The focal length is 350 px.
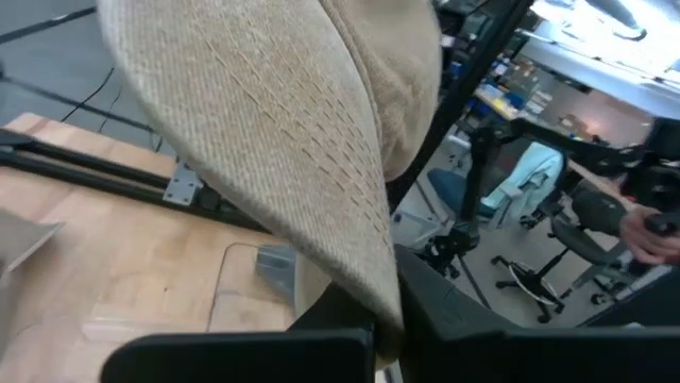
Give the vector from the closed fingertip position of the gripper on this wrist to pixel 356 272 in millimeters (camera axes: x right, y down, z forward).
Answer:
(-7, -3, -39)

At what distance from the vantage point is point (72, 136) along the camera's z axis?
27.90 inches

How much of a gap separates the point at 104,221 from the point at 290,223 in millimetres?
660

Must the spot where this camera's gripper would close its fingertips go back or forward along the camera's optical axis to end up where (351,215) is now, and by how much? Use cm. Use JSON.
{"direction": "back", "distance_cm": 3.2}

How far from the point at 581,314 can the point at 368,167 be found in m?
3.721

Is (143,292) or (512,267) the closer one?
(143,292)

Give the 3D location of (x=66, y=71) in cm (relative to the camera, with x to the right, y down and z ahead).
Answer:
(-203.8, -91.0, 251.3)

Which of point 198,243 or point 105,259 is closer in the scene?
point 105,259

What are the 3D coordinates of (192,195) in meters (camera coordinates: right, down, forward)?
(-0.314, 0.000, 0.718)

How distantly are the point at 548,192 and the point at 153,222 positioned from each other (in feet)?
8.496

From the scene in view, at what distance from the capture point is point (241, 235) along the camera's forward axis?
721 mm

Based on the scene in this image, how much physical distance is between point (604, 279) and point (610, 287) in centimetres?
9.6

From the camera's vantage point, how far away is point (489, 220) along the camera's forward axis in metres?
2.504

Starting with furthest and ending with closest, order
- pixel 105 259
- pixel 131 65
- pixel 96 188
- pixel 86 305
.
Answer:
pixel 96 188 → pixel 105 259 → pixel 86 305 → pixel 131 65

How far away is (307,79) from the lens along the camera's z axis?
3.28 inches

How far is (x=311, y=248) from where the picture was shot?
6.9cm

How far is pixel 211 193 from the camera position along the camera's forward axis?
2.402ft

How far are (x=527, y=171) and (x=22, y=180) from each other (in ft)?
8.409

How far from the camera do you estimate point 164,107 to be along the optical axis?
0.209ft

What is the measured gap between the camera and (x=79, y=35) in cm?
304.8

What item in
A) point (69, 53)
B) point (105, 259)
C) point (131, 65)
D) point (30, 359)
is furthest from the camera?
point (69, 53)

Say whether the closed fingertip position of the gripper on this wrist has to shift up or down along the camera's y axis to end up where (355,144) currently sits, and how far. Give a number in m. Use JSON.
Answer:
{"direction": "up", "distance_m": 0.032}

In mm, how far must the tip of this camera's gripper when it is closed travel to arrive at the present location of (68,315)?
524

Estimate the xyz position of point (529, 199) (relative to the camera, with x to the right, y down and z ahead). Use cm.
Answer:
(134.1, 2.9, 245.9)

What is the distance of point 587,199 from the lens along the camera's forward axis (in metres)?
2.872

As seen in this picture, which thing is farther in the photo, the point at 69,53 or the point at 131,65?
the point at 69,53

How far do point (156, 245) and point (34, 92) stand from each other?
2.418 m
